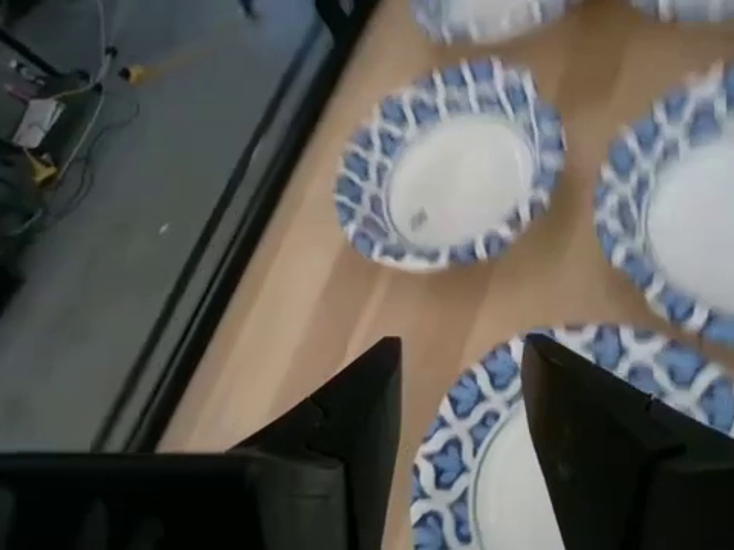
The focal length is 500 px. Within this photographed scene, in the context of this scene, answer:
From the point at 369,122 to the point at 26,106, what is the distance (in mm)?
3594

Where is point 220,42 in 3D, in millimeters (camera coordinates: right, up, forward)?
(-772, 1246, 2724)

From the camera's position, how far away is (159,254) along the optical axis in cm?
217.7

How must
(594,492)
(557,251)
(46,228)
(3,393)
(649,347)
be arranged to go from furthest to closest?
(46,228), (3,393), (557,251), (649,347), (594,492)

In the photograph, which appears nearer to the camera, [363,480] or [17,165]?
[363,480]

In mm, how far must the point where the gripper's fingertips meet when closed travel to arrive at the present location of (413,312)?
261

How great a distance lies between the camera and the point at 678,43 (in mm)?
353

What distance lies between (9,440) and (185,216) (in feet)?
3.764

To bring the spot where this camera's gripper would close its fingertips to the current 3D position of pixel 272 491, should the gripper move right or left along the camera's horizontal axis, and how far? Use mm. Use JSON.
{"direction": "left", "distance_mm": 28}

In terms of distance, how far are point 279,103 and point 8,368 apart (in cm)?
170.4

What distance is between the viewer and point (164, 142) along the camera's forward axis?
100.85 inches

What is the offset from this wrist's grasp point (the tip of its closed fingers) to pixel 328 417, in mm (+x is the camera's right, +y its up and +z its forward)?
(-26, 0, -38)

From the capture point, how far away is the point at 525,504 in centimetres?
26.2

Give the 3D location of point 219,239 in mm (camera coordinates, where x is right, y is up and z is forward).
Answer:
(-580, 143, 2029)

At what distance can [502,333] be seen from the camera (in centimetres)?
32.7

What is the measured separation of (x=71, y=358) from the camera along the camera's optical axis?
85.28 inches

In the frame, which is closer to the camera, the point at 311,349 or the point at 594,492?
the point at 594,492

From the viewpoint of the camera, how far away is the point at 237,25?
272.4 cm

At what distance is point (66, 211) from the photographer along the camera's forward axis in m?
2.748

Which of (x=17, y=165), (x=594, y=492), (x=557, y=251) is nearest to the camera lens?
(x=594, y=492)

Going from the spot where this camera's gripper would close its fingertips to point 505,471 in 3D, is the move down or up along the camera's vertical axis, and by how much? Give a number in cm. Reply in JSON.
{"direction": "down", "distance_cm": 9.1}

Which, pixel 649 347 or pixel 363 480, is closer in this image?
pixel 363 480

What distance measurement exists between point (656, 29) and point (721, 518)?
43.3 centimetres

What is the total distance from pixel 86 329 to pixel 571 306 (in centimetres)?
232.1

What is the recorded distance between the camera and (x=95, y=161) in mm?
2832

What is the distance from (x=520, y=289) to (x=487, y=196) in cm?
8.4

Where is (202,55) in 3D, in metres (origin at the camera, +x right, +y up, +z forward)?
(-0.878, 1.183, 2.757)
